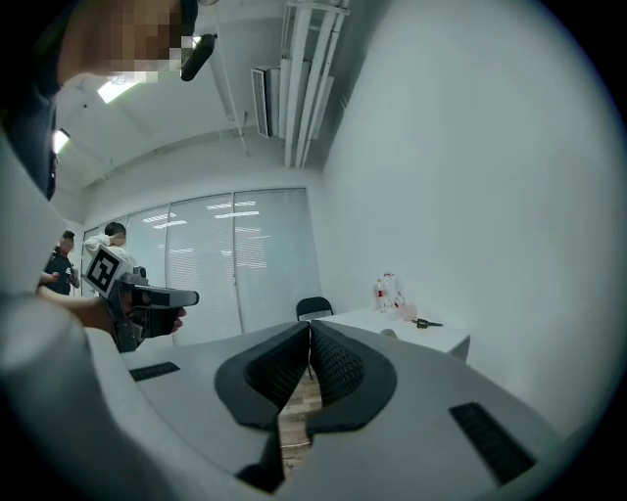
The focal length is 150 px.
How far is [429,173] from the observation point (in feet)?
1.849

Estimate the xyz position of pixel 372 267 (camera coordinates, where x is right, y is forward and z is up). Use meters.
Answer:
(0.491, 1.164, -0.152)

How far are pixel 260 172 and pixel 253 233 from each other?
985 mm

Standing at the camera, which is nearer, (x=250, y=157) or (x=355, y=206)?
(x=355, y=206)

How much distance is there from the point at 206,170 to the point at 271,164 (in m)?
1.103

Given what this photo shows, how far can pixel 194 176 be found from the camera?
6.214 ft

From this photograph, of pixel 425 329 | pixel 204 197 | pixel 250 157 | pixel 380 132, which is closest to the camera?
pixel 425 329

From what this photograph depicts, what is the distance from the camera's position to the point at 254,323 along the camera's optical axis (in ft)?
5.700

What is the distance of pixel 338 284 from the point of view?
1.961m

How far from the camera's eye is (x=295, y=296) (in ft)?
6.146

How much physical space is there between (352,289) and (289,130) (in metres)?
2.006

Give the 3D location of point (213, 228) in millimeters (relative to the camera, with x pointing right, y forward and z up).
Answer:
(-1401, 1842, 292)

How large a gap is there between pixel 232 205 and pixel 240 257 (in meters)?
0.769

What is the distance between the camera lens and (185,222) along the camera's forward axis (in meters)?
1.781

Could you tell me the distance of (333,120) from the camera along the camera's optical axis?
150.4cm

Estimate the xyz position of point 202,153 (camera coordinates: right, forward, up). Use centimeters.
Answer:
(-194.6, 197.3, 169.4)

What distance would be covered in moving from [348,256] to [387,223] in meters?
0.729

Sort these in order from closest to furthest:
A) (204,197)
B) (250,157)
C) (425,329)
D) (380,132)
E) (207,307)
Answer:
(425,329), (380,132), (207,307), (204,197), (250,157)

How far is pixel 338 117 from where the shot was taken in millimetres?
1370

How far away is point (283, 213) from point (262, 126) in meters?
1.196

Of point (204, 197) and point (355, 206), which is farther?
point (204, 197)

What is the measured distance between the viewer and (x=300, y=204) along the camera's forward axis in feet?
6.903
